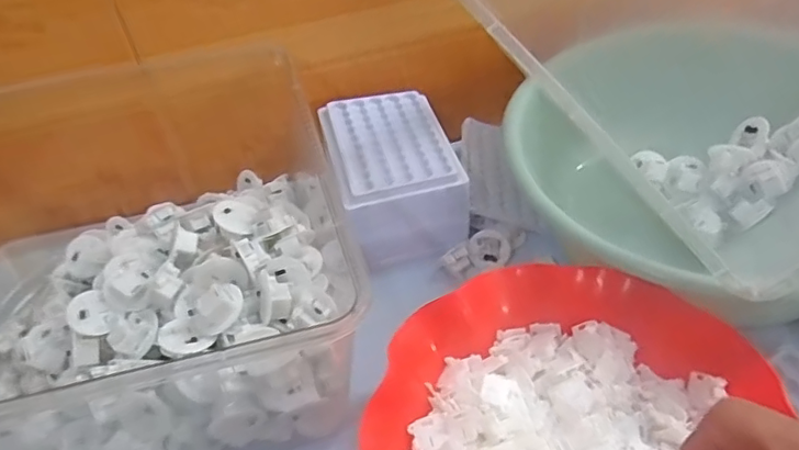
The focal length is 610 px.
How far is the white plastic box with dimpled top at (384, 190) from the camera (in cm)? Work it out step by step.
Opposite edges: (375, 95), (422, 258)
Real span ≈ 14.2 cm
Apparent span = √((422 - 375)² + (258 - 95)²) = 170 px
Depth = focal length · real span / apparent span = 610 · 14.2 / 170 = 51.0 cm
